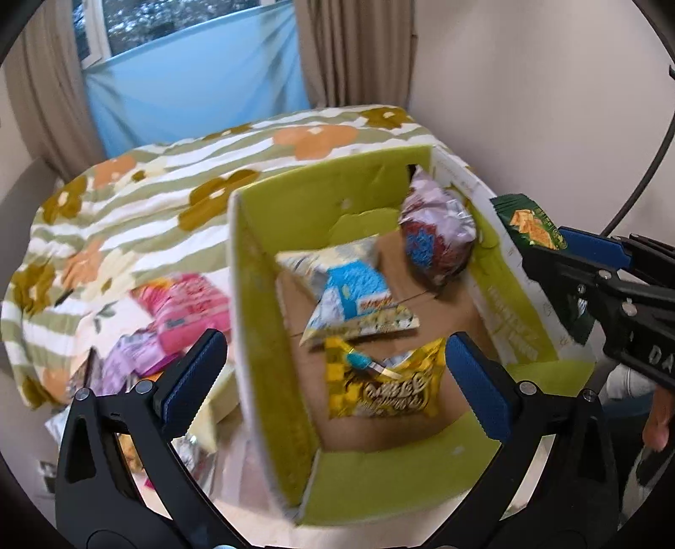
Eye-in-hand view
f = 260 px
[request] Figure out whether the green cardboard box at [262, 296] or the yellow snack packet at [384, 384] is nearer the camera.
[reply] the yellow snack packet
[request] does the purple bag at [435, 237] sit further than 100mm away from the lens
Write 1 for yes and 0 for no.
[reply] 1
[request] is the blue-and-white packet at [355, 292] further away than 500mm from cam
Write 1 for yes and 0 for no.
[reply] 0
[request] Is pixel [330, 64] nearer to the camera than pixel [417, 346], or the other way round?
[reply] pixel [417, 346]
